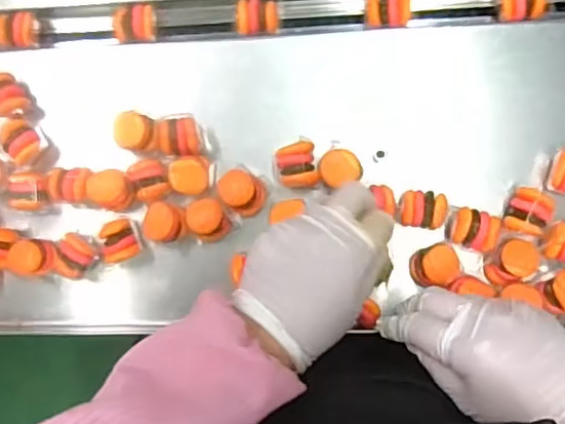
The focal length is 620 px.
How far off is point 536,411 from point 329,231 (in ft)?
0.509

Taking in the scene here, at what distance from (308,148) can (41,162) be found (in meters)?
0.218

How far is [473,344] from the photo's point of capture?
0.370 m

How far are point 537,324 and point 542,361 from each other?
0.95 inches

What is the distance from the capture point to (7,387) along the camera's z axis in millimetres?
1278

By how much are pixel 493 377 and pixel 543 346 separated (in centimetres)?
3.5

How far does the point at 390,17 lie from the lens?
49.2cm

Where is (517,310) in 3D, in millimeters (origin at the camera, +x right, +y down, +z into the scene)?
(142, 60, 386)

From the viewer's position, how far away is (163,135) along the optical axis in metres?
0.476

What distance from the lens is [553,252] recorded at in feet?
1.494

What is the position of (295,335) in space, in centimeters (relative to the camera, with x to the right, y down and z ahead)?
(0.8, 7.4, 37.4)

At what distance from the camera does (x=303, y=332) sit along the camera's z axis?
37.6 cm

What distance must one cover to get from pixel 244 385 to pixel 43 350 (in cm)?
108.5

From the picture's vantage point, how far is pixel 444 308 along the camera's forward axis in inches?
15.63

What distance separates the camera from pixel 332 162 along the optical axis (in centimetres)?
46.5

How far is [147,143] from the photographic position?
475 mm

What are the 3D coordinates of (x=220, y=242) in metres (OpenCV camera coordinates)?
(-0.050, 0.025, 0.496)

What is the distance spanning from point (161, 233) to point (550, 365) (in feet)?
0.904

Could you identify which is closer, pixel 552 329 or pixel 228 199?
pixel 552 329
